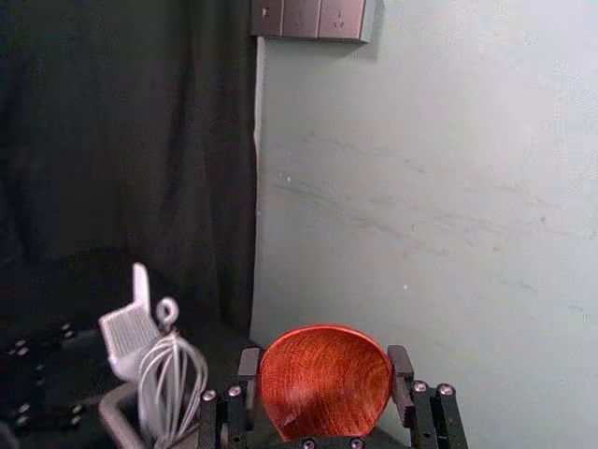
Checking: how far is the surface at 122,200 from my camera right now (mm)? No need to be exact. -> 790 mm.
In this picture, how far from the camera is the surface at 330,68 (mm)? No need to be exact. -> 728 mm.
Roughly how far is the surface at 168,20 from the surface at 330,68 in the actual scene (mm)? No need to be exact. -> 320 mm.
the depth at the surface at 390,232 (mm)? No need to be exact. -> 735 mm.
Camera distance of the surface at 544,239 (mm)? No need to be exact. -> 571 mm.
how much further is the surface at 177,180 than the surface at 168,20 from the cam
(in mm) No need to be exact. -> 144 mm.
Report the depth value at the surface at 262,306. (in mm) No need to be exact. -> 1038 mm.
